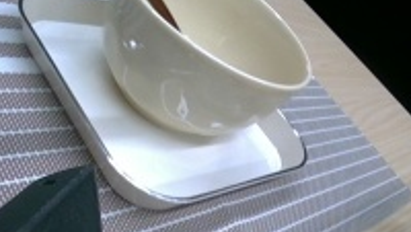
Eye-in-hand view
Q: Does the white square plate seen at 159,156 appear closer to the camera than the surface at 190,202 in this picture? Reply YES or NO.
A: NO
Q: Could you estimate how far the surface at 282,140 is from the camera?
A: about 0.301m
Q: I'd like the distance from the camera to the surface at 341,15.
A: about 1.473m
Q: Is the surface at 260,126 less than 0.5m out from the lens? Reply YES or NO.
A: YES
Q: Distance of the surface at 219,159 from the lens?
A: about 0.264m
Q: From where this photo was taken, how far away is the surface at 405,181?
A: about 0.397m
